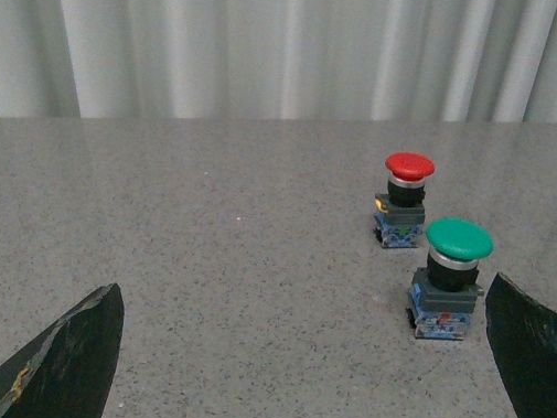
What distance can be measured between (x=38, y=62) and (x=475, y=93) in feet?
2.16

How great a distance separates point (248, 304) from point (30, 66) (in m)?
0.53

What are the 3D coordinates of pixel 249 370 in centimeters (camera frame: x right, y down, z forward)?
(-1.8, 9.7, 26.7)

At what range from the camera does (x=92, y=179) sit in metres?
0.47

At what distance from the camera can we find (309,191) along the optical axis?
46.8 cm

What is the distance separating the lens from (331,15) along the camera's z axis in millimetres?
610

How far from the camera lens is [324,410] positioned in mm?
246

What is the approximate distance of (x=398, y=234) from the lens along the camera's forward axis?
0.38m

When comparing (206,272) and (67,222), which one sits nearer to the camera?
(206,272)

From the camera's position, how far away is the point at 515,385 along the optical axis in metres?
0.09

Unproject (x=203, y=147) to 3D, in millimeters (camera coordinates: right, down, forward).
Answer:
(-96, -79, 560)

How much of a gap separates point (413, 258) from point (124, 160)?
0.34 meters

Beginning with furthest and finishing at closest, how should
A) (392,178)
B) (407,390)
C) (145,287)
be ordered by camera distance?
(392,178) → (145,287) → (407,390)

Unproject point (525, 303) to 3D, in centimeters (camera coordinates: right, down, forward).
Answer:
(4.9, 1.9, 9.0)

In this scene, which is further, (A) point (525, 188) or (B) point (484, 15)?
(B) point (484, 15)

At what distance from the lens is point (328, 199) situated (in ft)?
1.49

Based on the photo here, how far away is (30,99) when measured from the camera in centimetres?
63.4

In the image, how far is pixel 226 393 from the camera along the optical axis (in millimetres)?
252

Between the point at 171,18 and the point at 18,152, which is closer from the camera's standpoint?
the point at 18,152

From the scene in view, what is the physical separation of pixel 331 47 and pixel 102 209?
399 millimetres

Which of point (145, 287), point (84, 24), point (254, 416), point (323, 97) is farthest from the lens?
point (323, 97)

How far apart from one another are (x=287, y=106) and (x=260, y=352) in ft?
1.46

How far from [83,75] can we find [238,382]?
1.709 feet
